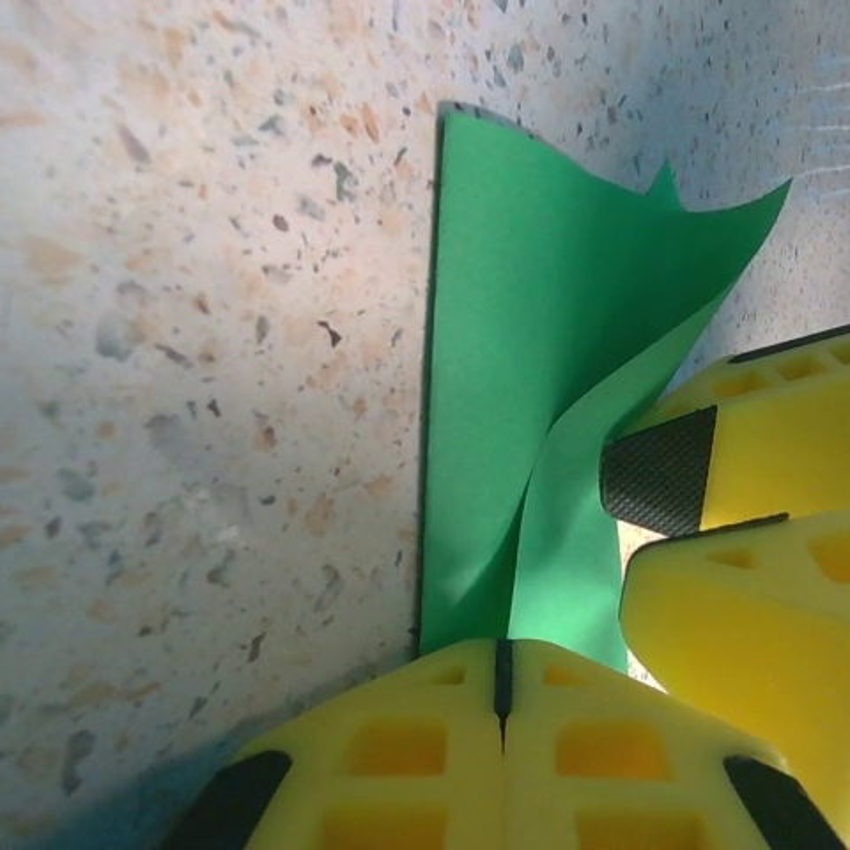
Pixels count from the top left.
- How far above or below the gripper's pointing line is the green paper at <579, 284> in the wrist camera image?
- 4.3 centimetres up.
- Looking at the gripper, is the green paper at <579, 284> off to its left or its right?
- Right.
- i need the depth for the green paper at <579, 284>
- Approx. 10.7 centimetres.
